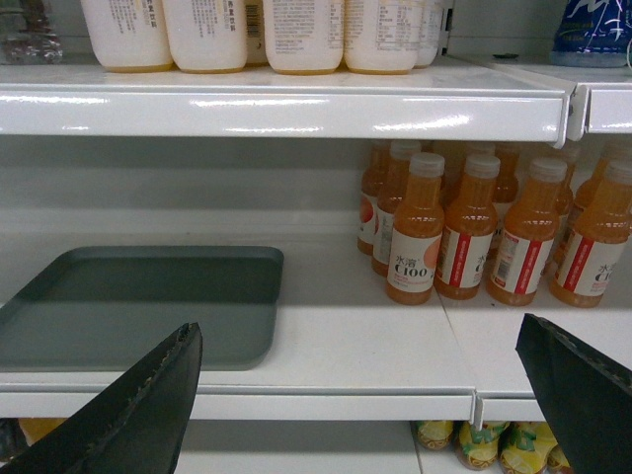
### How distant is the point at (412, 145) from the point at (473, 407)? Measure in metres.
0.319

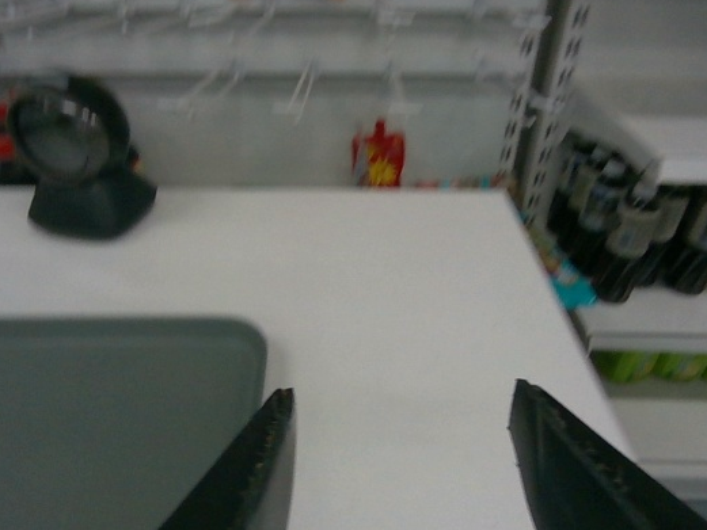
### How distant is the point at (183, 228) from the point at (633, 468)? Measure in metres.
0.470

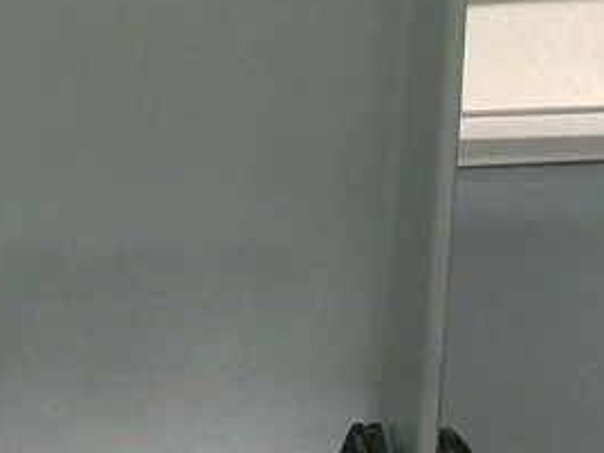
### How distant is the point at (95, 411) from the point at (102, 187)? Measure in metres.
0.030

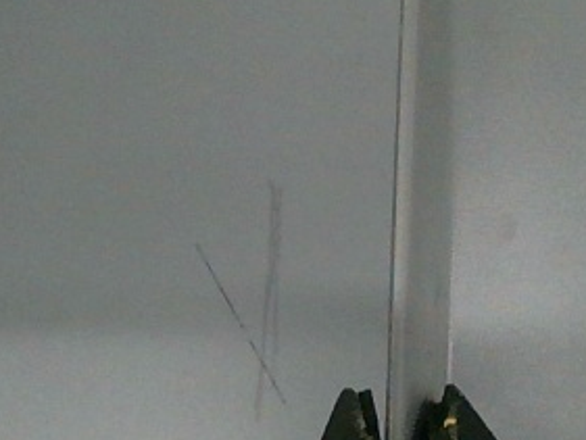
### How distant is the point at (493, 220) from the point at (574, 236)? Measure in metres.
0.011

